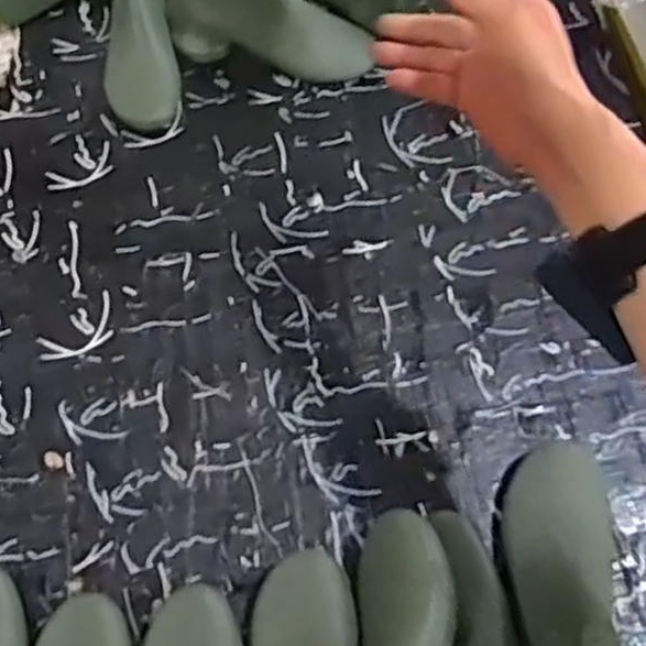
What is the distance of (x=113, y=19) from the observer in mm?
791

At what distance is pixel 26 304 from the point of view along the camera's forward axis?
67.0cm

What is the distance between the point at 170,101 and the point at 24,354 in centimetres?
26.3

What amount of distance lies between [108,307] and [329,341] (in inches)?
7.14

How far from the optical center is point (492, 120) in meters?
0.464

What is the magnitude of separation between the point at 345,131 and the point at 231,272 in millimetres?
179

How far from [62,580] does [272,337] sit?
0.232 metres

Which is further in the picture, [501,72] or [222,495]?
[222,495]

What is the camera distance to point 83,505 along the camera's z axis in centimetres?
61.1

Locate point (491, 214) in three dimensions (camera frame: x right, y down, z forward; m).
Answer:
(0.143, -0.097, 0.737)

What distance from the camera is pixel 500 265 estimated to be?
72.0cm

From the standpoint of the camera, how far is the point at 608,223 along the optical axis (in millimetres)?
424

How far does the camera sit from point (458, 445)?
25.72 inches

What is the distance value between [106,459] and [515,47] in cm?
40.6

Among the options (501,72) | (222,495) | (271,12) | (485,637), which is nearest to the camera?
(501,72)

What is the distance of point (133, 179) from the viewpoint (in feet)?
2.382

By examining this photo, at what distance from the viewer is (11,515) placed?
60.3 centimetres

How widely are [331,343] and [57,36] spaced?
0.421 meters

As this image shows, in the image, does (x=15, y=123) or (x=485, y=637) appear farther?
(x=15, y=123)

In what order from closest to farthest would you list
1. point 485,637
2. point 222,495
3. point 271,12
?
1. point 485,637
2. point 222,495
3. point 271,12

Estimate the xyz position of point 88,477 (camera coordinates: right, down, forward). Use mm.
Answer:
(-173, 111, 619)

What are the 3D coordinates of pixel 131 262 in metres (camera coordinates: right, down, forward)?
(-0.162, -0.051, 0.691)

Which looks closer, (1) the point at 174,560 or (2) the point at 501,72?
(2) the point at 501,72
